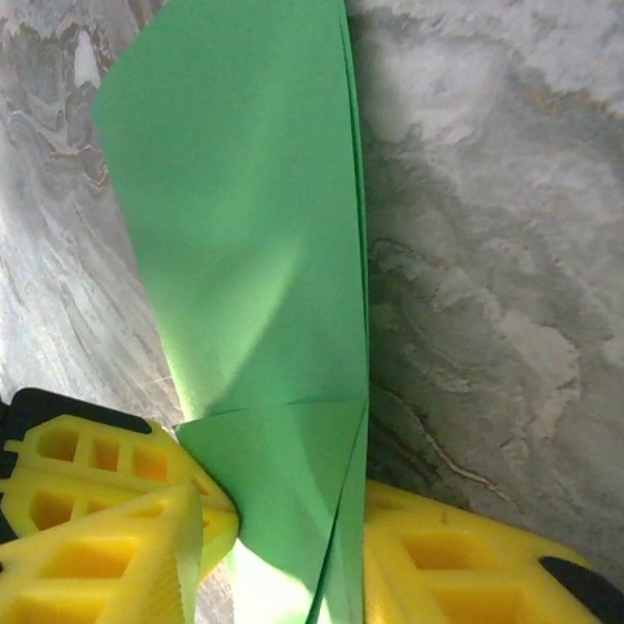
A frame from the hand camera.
1. how far forward along the tool axis is the green sheet at (226, 117) relative to the finger tips
Round it.
5 cm.
2. What lateral offset do the fingertips have to make up to be aligned with the green sheet at (226, 117)? Round it.
1 cm left.
3. In the tool frame, where vertically is the green sheet at (226, 117) compared with the gripper's line of pointing? Round it.
6 cm up.
